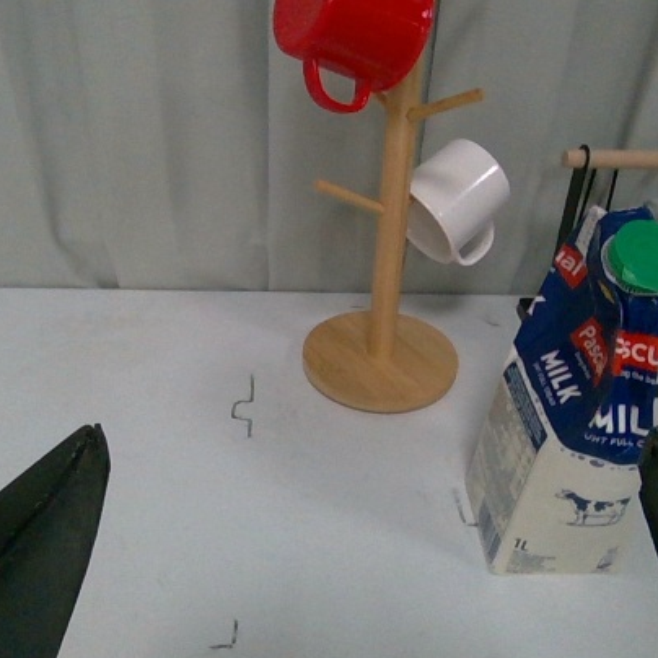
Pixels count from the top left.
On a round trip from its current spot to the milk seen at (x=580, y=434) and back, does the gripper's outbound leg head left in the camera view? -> no
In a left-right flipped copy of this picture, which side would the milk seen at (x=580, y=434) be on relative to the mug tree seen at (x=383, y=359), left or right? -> left
